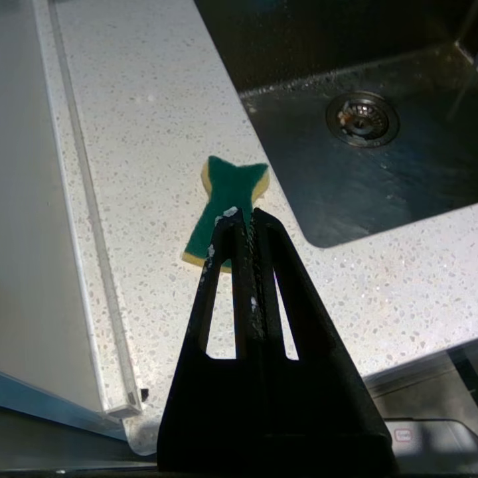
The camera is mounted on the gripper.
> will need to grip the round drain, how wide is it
The breadth of the round drain is about 4.6 inches.
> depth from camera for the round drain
In this image, the depth of the round drain is roughly 27.8 inches.
